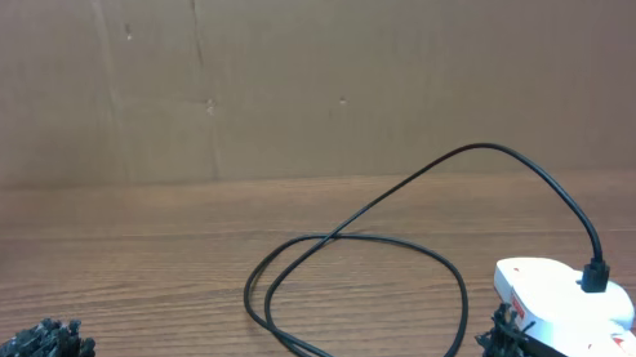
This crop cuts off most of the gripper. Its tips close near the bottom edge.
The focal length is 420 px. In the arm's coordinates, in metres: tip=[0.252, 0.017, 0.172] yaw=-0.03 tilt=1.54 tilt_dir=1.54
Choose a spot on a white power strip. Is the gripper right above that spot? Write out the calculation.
White power strip: at (581, 320)
Where the gripper would land: below the image
Offset right in the image ≈ 0.182 m
Offset up in the image ≈ 0.137 m
Image right, in the arm's axes = (cos(yaw), sin(yaw)) = (cos(-0.03), sin(-0.03)) = (1.000, -0.030)
Image up, in the arm's axes = (-sin(yaw), cos(yaw)) = (0.030, 1.000)
Move = offset right · image right + offset up · image up = 0.182 · (1.000, -0.030) + 0.137 · (0.030, 1.000) = (0.186, 0.132) m
Goal = tip + move = (0.252, 0.017) + (0.186, 0.132) = (0.438, 0.149) m
Distance to move = √(0.186² + 0.132²) = 0.228 m
Lined up (within 0.02 m)? 0.228 ≥ 0.02, so no
